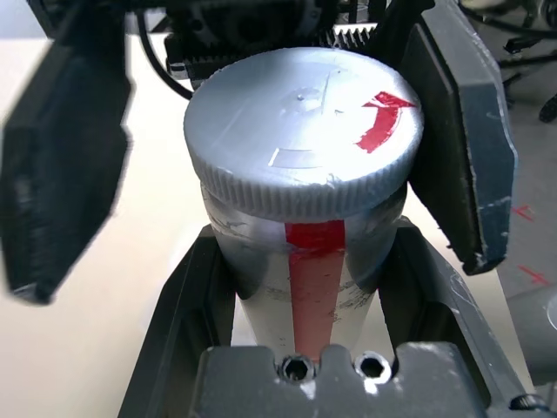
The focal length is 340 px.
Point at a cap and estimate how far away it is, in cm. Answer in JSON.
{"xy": [300, 134], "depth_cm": 7.4}
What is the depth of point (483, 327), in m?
0.080
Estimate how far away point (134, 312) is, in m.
0.283
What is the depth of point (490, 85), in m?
0.067
